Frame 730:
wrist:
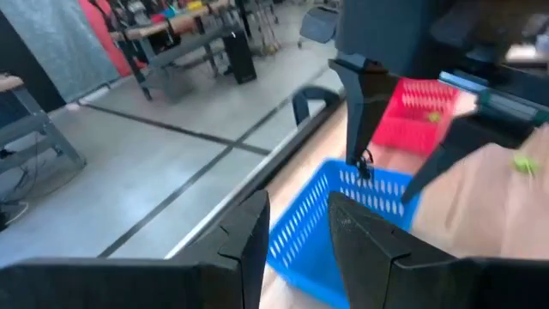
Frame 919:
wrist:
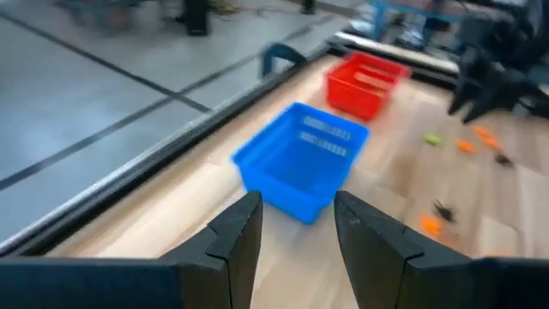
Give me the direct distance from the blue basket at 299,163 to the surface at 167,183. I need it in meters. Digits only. 0.17
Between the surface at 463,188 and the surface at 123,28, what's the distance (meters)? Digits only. 3.70
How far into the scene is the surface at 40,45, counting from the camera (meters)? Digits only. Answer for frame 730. 3.67
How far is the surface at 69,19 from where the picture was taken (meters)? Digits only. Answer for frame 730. 3.83
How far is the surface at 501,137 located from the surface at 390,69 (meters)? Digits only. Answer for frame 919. 0.22
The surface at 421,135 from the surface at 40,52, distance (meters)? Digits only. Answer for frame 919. 3.28
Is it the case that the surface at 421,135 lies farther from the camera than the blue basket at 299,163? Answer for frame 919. yes
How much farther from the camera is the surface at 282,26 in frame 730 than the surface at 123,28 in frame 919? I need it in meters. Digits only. 2.04
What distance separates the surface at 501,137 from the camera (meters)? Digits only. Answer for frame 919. 0.47
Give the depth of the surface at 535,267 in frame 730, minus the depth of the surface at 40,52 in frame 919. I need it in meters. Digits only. -2.48
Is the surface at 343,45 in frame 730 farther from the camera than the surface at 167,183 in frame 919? no
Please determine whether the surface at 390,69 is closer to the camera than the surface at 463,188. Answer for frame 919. no
